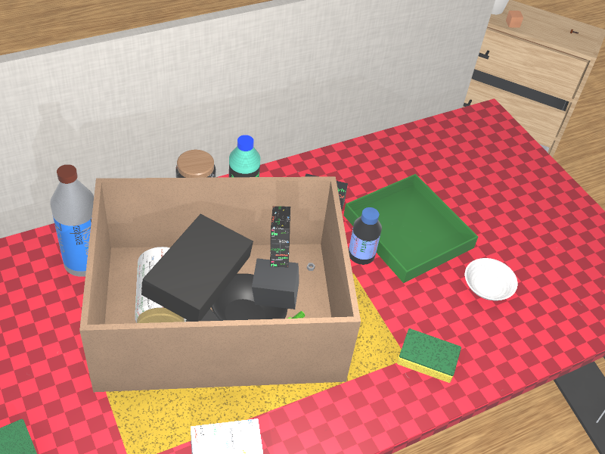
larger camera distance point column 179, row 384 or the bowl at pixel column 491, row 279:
the bowl at pixel column 491, row 279
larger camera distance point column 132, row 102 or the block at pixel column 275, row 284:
point column 132, row 102
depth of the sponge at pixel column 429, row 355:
1.29 m
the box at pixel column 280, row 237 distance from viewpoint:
1.20 m
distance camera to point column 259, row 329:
1.14 m
